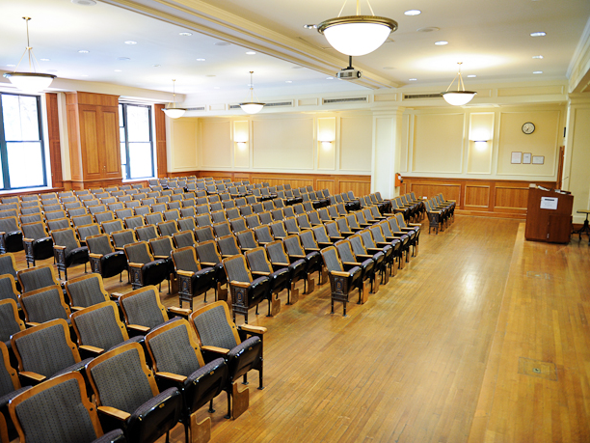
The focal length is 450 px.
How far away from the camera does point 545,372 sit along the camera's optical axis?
4.50m

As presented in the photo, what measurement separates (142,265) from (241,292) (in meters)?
1.58

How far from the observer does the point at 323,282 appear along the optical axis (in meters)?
7.66

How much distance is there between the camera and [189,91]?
18.1 m

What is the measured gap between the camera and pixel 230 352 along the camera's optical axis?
378 centimetres

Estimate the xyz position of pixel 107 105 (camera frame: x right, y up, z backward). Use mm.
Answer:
(-6806, 4197, -16030)

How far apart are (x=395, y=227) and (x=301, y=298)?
11.5ft

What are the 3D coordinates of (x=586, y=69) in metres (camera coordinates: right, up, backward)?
(5.31, 2.76, -8.28)

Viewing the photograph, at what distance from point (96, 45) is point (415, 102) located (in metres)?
9.58

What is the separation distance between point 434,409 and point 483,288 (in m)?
4.04

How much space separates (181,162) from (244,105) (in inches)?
300

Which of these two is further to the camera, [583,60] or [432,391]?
[583,60]

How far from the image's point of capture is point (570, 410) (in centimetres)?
387

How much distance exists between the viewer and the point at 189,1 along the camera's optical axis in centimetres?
616

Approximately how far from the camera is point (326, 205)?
14.0 meters

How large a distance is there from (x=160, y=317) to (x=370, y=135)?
14.4 metres

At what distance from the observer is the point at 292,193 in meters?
14.7

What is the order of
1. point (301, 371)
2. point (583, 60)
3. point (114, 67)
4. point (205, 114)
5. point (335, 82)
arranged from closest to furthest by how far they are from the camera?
point (301, 371) < point (583, 60) < point (114, 67) < point (335, 82) < point (205, 114)

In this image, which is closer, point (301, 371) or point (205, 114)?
point (301, 371)

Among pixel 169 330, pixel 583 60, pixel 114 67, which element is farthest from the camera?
pixel 114 67

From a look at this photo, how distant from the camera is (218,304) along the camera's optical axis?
13.9 feet

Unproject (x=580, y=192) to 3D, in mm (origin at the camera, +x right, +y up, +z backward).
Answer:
(7525, 762, -11967)
